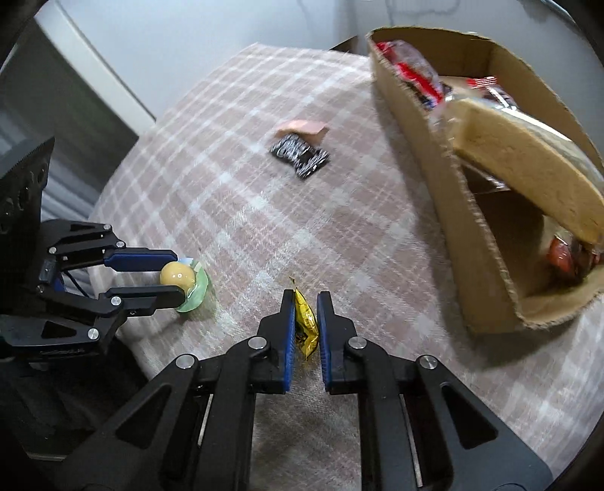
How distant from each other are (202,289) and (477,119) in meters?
0.189

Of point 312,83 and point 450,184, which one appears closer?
point 450,184

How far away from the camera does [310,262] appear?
5.83 inches

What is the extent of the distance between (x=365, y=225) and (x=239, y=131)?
0.163 metres

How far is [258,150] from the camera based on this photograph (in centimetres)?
19.9

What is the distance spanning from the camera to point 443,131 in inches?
3.32

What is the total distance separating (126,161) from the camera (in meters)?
0.282

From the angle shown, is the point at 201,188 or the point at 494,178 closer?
the point at 494,178

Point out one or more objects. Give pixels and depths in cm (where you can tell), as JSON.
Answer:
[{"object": "small gold snack packet", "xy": [305, 325], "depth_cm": 11.8}, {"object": "large bagged bread loaf", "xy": [529, 181]}]

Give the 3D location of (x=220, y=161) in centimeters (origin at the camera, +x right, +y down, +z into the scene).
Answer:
(-8.0, -7.5, 20.7)

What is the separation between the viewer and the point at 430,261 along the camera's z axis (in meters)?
0.129

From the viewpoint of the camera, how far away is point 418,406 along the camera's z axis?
0.180ft

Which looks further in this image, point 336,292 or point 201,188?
point 201,188

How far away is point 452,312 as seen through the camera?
114 mm

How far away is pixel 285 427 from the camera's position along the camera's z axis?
0.110m

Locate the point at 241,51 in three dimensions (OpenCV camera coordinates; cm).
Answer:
(-11.5, -34.8, 31.8)

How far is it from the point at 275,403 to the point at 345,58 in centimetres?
35.8

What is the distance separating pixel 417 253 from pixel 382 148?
8.8 cm
